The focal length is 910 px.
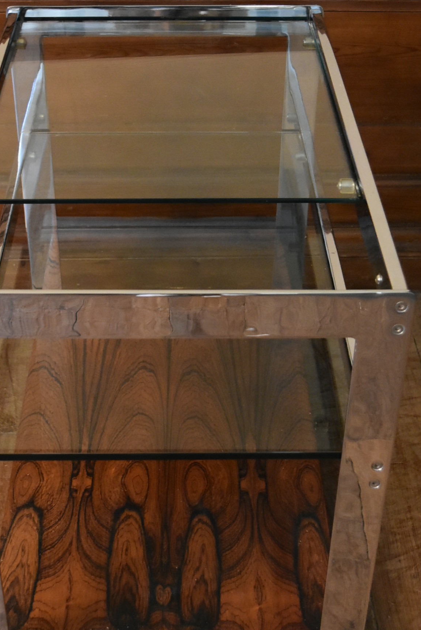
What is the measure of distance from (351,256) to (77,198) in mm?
322

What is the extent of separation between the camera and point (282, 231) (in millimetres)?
1128

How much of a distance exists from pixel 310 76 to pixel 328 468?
557mm

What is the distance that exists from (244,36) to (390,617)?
88 cm

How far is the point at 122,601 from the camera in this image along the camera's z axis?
1.20 meters

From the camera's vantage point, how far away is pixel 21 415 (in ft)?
3.40

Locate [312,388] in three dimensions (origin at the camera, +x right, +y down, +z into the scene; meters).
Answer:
(0.12, 0.09, 1.09)

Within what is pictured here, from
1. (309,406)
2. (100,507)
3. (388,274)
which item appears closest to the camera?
(388,274)

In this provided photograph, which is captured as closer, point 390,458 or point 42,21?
point 390,458

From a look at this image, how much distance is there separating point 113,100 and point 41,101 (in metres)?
0.10

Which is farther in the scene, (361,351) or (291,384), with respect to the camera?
(291,384)

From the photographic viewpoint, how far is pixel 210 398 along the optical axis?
1.14 meters

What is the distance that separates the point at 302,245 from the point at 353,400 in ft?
0.89

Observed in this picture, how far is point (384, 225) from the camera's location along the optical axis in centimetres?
93

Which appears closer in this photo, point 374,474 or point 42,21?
point 374,474

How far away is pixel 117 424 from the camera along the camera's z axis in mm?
1082

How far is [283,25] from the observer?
4.62 ft

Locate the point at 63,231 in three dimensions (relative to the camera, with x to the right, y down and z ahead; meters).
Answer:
(-0.19, -0.11, 1.16)

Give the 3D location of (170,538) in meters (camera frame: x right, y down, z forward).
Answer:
(-0.06, 0.31, 1.26)

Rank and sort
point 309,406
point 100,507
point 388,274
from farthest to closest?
point 100,507 > point 309,406 > point 388,274

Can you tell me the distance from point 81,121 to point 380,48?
773mm

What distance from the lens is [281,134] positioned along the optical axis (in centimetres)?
119

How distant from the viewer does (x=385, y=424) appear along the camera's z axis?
37.0 inches
